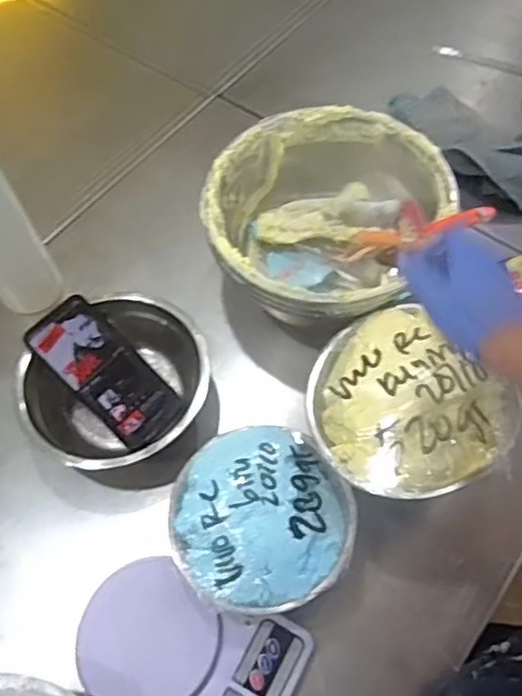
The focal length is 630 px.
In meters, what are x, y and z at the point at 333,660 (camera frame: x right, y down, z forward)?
(0.066, 0.284, 0.575)

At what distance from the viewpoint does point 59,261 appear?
81.4 centimetres

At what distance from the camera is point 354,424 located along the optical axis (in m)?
0.58

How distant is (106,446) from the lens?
2.269 feet

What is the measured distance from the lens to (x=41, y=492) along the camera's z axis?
67.9 cm

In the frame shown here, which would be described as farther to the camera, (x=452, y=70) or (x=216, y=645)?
(x=452, y=70)

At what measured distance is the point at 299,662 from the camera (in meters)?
0.57

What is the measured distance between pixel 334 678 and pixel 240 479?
19.6 centimetres

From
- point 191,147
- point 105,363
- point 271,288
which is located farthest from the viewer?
point 191,147

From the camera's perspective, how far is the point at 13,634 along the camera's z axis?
23.46 inches

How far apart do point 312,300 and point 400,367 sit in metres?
0.11

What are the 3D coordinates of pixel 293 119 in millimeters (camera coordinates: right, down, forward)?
(40, -272, 746)

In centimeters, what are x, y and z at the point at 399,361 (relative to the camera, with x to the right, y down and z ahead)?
(13.0, 1.2, 58.3)

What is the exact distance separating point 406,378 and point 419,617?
0.23 metres

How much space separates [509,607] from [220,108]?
1.07 metres

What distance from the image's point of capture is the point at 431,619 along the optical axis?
599 mm

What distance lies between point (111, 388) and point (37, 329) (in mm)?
98

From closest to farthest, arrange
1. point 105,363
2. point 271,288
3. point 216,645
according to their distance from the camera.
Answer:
point 216,645 → point 271,288 → point 105,363

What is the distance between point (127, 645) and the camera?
1.837 ft

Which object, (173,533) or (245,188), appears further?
(245,188)

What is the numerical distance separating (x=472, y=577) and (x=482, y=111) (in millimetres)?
667

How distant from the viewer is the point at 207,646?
1.861 ft
